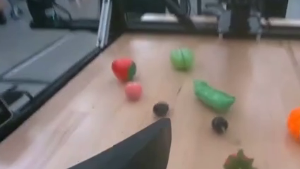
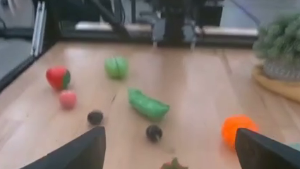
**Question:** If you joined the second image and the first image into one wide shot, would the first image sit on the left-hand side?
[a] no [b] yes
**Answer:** b

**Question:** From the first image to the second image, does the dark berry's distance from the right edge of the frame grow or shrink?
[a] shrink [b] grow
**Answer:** b

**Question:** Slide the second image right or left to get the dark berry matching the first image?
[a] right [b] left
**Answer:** a

